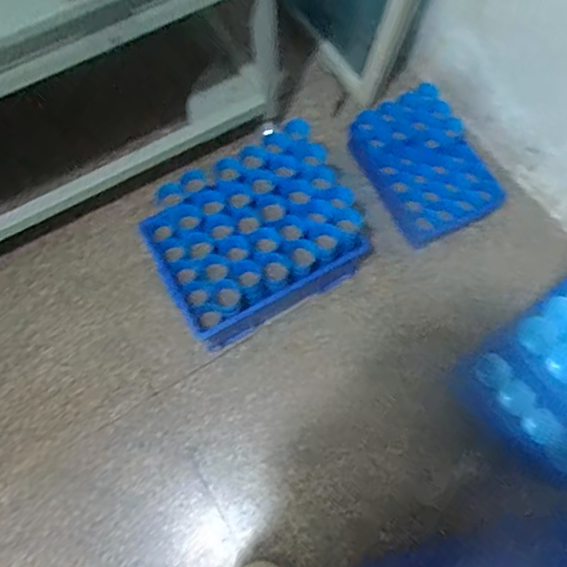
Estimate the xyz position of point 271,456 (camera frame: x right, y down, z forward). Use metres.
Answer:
(-0.029, 0.409, 1.195)

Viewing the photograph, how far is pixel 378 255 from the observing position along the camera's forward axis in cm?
140.1

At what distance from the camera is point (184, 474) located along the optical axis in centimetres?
117.3

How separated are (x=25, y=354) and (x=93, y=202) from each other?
1.456ft

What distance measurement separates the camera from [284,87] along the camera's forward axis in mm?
1736

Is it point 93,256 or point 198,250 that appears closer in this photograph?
point 198,250

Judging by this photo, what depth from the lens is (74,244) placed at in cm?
141.6

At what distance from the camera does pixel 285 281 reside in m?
1.162

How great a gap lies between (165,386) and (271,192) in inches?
21.39

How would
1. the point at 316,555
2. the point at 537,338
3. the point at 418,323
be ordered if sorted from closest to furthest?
the point at 537,338
the point at 316,555
the point at 418,323

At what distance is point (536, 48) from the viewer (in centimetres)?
134.2

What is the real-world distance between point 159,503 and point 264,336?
1.525ft

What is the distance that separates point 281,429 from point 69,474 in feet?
1.672

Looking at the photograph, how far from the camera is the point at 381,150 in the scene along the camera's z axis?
1446 millimetres

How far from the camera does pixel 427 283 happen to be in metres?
1.370

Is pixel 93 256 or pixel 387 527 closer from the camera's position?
pixel 387 527

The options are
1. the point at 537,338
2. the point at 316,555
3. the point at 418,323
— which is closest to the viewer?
the point at 537,338

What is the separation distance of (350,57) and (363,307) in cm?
105.7

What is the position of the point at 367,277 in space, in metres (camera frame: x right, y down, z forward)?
(0.226, -0.017, 1.352)

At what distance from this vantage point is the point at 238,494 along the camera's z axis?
1.167 metres

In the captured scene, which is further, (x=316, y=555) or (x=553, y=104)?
(x=553, y=104)

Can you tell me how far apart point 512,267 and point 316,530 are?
2.899 feet

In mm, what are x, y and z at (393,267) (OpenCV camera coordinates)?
(299, -45, 1366)
